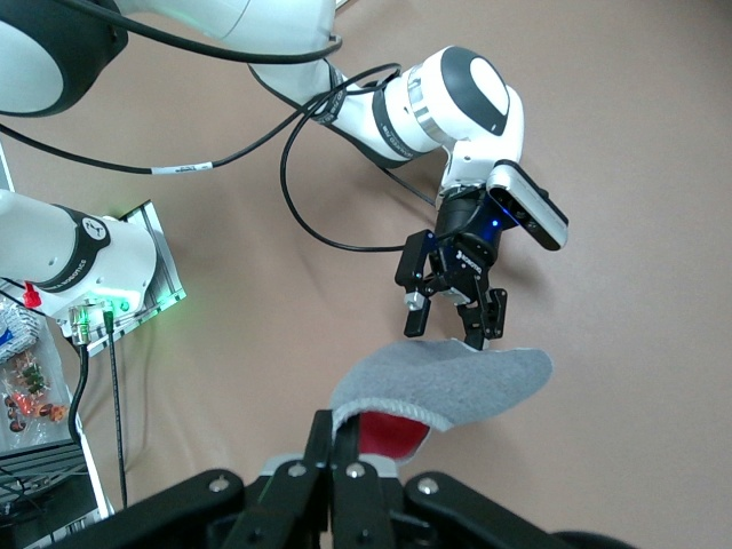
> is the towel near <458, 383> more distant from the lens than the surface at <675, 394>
Nope.
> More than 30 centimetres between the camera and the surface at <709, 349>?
Yep.
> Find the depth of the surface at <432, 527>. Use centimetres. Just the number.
10.2
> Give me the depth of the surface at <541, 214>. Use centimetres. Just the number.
44.0
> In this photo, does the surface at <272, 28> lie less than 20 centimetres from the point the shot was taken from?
Nope.
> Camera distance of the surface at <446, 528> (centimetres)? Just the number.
9.8
